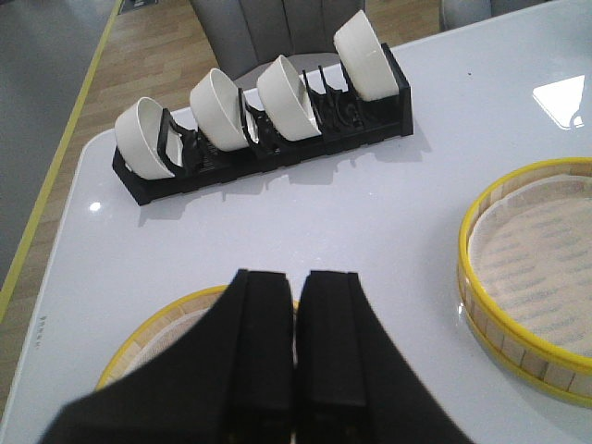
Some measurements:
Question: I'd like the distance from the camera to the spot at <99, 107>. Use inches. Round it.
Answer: 105 in.

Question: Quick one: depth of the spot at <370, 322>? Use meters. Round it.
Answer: 0.09 m.

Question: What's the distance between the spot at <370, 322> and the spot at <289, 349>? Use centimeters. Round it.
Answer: 2 cm.

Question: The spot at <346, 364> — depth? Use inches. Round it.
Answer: 3 in.

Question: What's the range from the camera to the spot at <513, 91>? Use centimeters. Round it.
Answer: 64 cm.

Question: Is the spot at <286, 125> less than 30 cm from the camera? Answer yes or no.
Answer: No.

